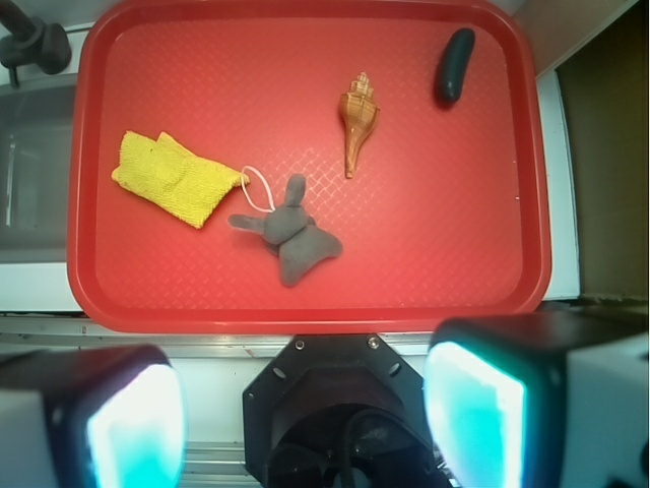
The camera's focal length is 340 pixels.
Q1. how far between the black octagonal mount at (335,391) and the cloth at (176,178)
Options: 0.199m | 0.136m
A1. 0.199m

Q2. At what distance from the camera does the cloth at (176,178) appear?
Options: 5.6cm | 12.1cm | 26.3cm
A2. 26.3cm

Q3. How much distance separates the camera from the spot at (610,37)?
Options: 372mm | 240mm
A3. 240mm

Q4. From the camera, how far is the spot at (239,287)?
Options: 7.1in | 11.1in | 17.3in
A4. 11.1in

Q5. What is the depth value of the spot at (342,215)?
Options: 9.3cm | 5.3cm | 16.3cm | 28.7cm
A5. 28.7cm

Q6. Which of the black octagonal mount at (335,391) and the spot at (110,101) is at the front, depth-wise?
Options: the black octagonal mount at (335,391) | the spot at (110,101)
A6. the black octagonal mount at (335,391)

